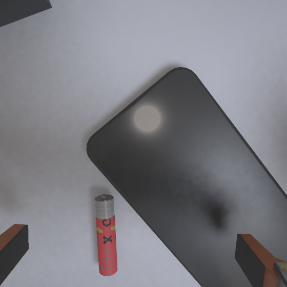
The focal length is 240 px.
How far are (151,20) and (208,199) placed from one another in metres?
0.099

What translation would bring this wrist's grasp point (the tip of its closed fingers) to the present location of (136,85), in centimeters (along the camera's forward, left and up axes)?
(1.0, -0.2, 7.9)

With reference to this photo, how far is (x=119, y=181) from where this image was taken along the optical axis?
130 mm

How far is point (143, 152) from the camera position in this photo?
0.419ft

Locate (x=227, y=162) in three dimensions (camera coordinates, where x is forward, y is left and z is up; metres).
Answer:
(0.130, -0.044, -0.010)

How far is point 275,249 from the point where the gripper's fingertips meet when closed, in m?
0.083

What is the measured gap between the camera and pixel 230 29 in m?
0.127

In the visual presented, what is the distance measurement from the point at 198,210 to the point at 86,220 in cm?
6.4

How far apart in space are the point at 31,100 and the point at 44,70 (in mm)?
17

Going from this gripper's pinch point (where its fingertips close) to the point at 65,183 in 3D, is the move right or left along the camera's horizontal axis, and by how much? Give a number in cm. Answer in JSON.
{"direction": "left", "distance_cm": 3.9}

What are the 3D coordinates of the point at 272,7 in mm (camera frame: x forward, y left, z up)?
(126, -67, 70)

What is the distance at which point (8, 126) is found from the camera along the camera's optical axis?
0.433 ft

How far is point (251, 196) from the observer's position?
13.3cm

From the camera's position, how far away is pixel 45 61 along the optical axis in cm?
12.7

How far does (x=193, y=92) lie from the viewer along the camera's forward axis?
124 millimetres

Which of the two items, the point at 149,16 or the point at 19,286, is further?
the point at 19,286

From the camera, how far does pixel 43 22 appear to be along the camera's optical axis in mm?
124

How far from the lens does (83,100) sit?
0.429 feet

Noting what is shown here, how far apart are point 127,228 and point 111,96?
0.076 metres

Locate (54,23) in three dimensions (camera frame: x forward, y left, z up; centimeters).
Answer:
(12.5, 4.5, 6.1)

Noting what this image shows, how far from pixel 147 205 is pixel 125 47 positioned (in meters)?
0.084

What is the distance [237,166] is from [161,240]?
0.058 meters

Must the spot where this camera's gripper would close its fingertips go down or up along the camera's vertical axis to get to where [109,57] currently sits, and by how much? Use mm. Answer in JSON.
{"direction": "up", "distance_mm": 93}
